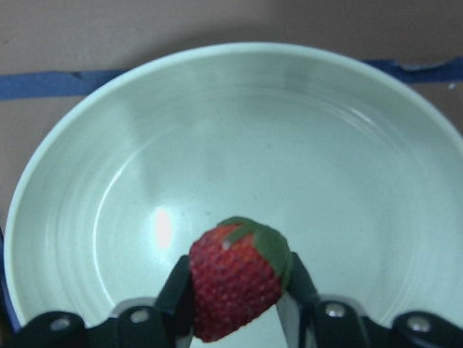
Would you mind estimating how wide the red strawberry near 236,277 is? No need to be exact.
31 mm

Between the red strawberry near 236,277 and the pale mint plate near 87,136, which is nearer the lens?
the red strawberry

